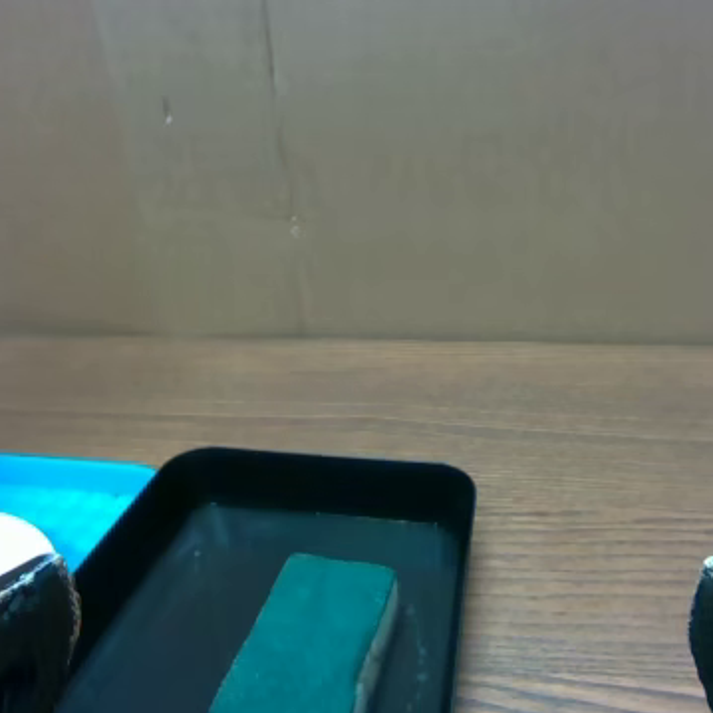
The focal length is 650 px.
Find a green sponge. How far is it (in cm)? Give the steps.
Position in the image: (308, 662)
Opposite edges: (254, 627), (378, 665)
Apparent span = sqrt((378 - 254)^2 + (665 - 627)^2) = 130 px
Physical span: about 5.7 cm
Distance from the camera = focal length * physical span / apparent span = 650 * 5.7 / 130 = 28.5 cm
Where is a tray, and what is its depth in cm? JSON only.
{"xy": [237, 507], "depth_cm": 40.3}
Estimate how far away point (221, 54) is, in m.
0.551
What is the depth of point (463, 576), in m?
0.304
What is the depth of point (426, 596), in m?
0.330
